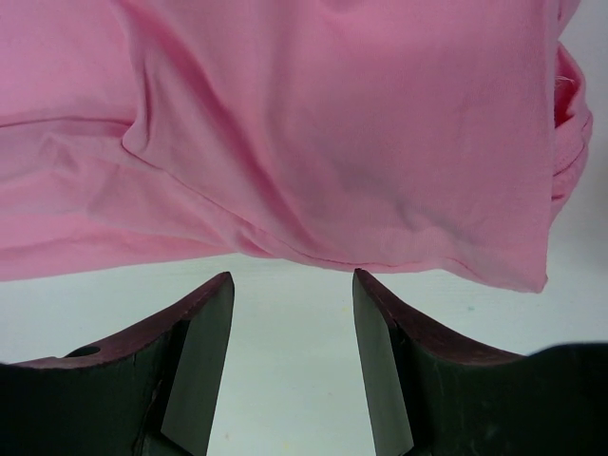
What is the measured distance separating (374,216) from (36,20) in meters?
0.18

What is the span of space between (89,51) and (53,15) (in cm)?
1.9

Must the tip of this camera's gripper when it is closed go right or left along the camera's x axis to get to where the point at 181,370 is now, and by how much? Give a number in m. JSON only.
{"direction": "left", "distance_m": 0.024}

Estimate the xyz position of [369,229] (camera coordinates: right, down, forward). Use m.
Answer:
(0.032, -0.001, 0.188)

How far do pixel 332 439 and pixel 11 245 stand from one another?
0.29 meters

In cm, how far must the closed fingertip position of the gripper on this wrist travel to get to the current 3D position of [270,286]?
9.9

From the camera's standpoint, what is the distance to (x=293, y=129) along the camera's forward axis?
176mm

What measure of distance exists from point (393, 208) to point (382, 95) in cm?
5.3

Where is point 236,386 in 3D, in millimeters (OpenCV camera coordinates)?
(-56, 124, 298)

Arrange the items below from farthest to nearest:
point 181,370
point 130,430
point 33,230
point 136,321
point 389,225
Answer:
1. point 136,321
2. point 33,230
3. point 389,225
4. point 181,370
5. point 130,430

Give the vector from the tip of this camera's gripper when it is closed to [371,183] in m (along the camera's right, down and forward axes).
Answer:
(0.037, -0.042, 0.032)

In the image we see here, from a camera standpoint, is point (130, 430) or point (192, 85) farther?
point (192, 85)

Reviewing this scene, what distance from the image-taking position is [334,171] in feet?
0.59

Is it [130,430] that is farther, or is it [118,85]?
[118,85]

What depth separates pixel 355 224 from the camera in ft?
0.62

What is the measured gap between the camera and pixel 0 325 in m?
0.27

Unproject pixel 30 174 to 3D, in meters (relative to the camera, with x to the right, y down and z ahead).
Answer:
(-0.140, -0.029, 0.188)

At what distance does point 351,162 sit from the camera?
0.588ft

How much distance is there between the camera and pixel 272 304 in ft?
0.83

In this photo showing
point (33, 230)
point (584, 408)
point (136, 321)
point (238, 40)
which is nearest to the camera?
point (584, 408)

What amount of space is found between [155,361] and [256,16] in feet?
0.47

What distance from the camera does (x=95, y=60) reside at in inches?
6.81

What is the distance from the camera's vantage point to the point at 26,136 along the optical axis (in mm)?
186

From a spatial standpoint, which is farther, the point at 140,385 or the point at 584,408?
the point at 140,385

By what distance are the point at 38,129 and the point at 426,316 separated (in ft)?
0.66

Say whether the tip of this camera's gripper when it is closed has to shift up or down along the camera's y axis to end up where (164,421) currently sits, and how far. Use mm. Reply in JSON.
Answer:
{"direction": "down", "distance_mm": 20}

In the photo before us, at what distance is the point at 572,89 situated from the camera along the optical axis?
6.48 inches
